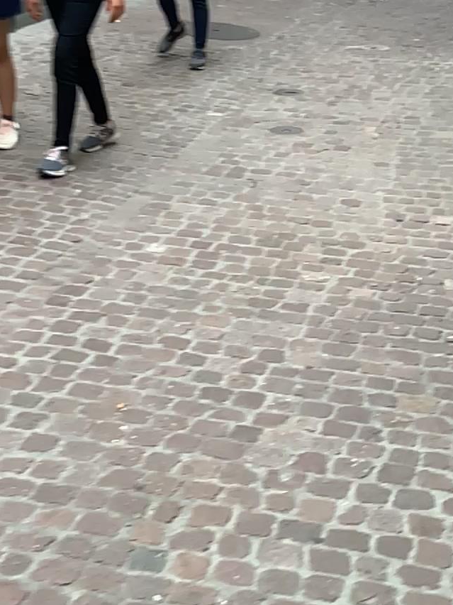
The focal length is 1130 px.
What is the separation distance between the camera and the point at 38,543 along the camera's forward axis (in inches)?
101

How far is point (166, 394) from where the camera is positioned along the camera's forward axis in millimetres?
3301

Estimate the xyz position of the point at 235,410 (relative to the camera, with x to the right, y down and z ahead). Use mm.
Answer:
(27, 308, 3220)

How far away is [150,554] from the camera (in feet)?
8.34

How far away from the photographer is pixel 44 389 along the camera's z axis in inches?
130

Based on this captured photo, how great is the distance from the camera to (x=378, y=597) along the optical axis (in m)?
2.42

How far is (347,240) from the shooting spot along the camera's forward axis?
464 cm

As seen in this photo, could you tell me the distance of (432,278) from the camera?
4.29 meters

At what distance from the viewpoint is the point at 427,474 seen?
291 centimetres

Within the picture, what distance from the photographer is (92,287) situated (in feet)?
13.3
